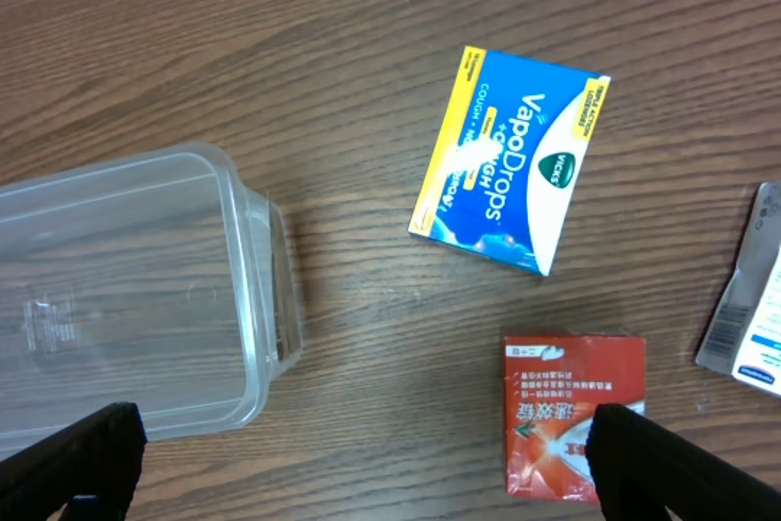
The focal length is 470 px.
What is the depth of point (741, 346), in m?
0.224
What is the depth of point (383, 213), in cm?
30.1
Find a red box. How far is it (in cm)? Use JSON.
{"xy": [570, 371], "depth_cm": 24.8}
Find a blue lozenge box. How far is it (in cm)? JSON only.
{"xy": [525, 102], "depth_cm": 25.9}
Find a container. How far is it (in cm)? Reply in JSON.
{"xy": [117, 258], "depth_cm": 33.5}
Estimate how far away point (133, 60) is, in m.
0.340
